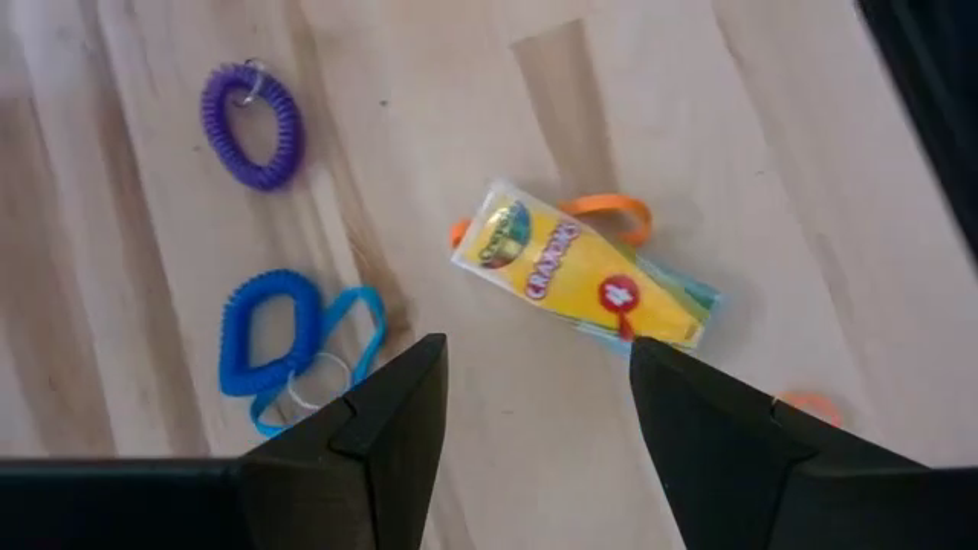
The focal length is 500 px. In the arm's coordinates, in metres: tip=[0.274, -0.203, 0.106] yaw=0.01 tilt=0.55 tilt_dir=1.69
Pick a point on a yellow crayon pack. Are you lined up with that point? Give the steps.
Yellow crayon pack: at (582, 286)
Spot straight below the gripper: (535, 371)
Offset right in the picture ≈ 0.018 m
Offset up in the picture ≈ 0.031 m
Picture right, in the arm's axes = (cos(yaw), sin(yaw)) = (cos(0.01), sin(0.01)) = (1.000, 0.010)
Picture up, in the arm's axes = (-sin(yaw), cos(yaw)) = (-0.010, 1.000)
Move = offset right · picture right + offset up · picture up = 0.018 · (1.000, 0.010) + 0.031 · (-0.010, 1.000) = (0.018, 0.031) m
Goal = tip + move = (0.274, -0.203) + (0.018, 0.031) = (0.292, -0.172) m
Distance to move = √(0.018² + 0.031²) = 0.036 m
Lined up (within 0.02 m)? 0.036 ≥ 0.02, so no
